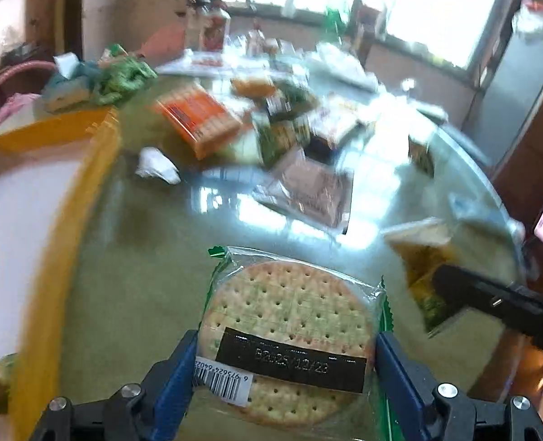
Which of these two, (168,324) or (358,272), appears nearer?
(168,324)

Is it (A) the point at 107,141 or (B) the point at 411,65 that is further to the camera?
(B) the point at 411,65

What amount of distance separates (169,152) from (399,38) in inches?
65.40

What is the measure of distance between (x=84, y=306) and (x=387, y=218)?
0.309 m

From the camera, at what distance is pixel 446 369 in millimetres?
176

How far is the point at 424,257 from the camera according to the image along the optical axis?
0.150 m

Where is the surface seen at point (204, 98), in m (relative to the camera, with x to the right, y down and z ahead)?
(-0.079, -0.145, 0.299)

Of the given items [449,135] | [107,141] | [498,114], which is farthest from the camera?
[498,114]

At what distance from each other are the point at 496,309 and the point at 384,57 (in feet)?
5.460

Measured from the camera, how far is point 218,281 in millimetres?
127

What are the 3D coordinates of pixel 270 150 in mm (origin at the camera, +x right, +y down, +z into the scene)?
(-2, -71, 277)

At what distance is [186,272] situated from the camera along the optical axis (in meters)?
0.210

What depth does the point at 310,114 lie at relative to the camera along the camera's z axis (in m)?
0.353

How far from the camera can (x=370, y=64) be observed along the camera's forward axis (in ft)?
4.482

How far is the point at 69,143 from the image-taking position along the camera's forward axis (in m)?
0.255

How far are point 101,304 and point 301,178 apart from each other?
193 mm

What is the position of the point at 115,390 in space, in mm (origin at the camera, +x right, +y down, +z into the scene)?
(-105, 104, 135)

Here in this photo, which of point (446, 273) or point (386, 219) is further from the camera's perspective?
point (386, 219)

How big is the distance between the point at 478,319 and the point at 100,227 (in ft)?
1.256

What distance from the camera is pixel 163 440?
0.060m

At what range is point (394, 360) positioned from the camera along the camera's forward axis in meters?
0.089

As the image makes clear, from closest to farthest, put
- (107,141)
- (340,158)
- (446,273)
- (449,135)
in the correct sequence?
(446,273) → (107,141) → (340,158) → (449,135)

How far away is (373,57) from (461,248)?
1481 millimetres
